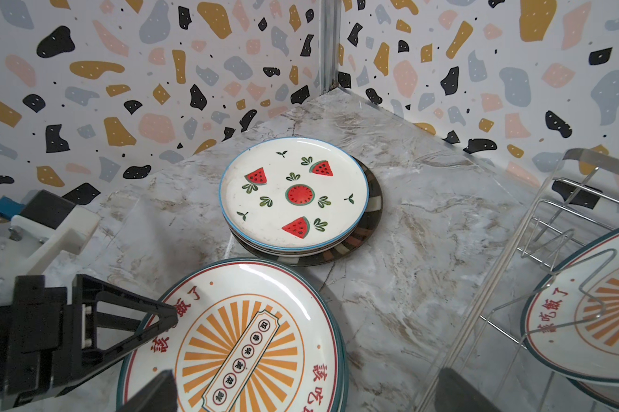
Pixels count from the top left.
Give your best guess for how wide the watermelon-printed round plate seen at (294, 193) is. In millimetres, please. I'd estimate 203 mm.
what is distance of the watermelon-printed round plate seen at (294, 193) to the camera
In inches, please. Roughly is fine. Estimated at 15 in.
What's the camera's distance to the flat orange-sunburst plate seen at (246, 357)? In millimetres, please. 266 mm.
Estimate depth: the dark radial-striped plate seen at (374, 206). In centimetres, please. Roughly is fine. Estimated at 36 cm.
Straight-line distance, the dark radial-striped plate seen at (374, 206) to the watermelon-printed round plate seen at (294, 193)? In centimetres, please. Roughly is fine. 11 cm or so.
